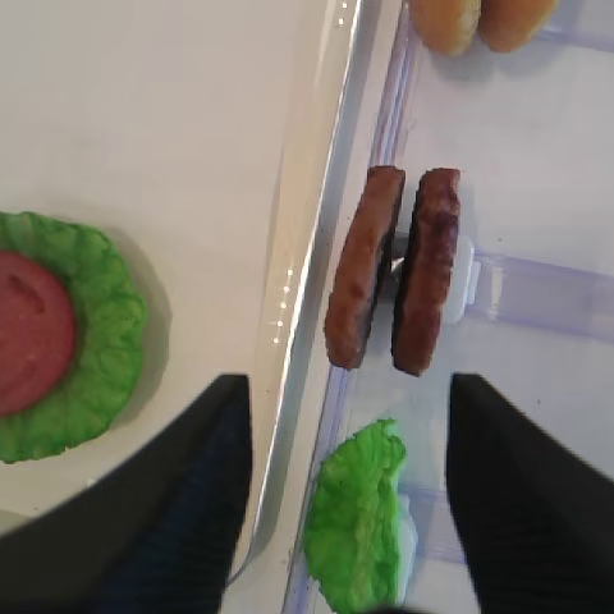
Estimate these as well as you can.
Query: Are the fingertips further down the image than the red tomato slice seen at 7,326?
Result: yes
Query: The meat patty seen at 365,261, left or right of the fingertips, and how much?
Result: right: 7 mm
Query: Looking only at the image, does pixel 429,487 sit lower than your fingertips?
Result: yes
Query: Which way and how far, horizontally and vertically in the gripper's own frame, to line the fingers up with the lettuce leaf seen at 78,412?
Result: left: 129 mm, down: 99 mm
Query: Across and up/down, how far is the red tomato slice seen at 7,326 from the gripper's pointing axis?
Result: left: 161 mm, down: 59 mm
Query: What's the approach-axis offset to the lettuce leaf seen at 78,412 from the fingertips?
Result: roughly 155 mm
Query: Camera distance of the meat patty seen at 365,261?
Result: roughly 229 mm
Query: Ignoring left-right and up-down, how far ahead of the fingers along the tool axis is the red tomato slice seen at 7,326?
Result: roughly 166 mm
